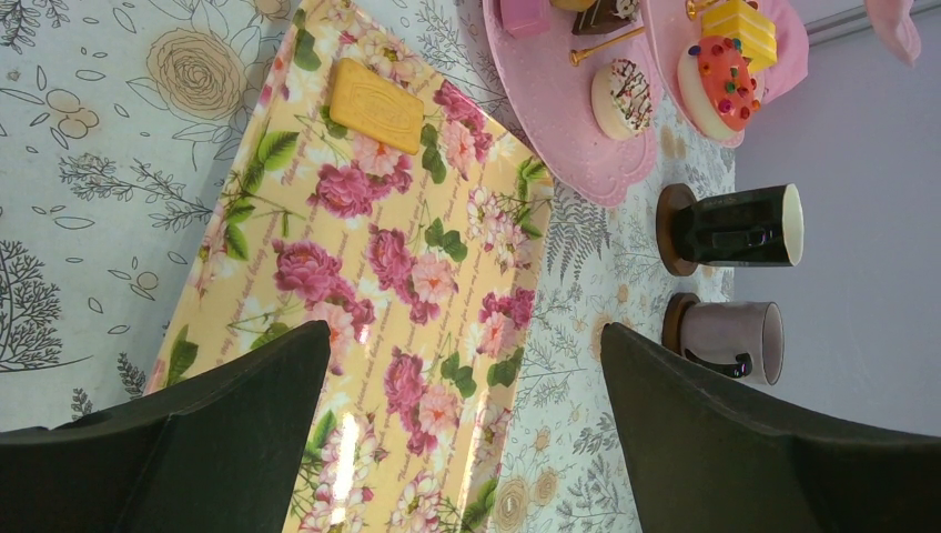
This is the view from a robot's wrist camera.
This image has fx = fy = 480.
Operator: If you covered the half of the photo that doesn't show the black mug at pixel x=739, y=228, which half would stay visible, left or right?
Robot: Right.
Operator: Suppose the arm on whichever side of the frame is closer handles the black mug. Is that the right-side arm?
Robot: Yes.
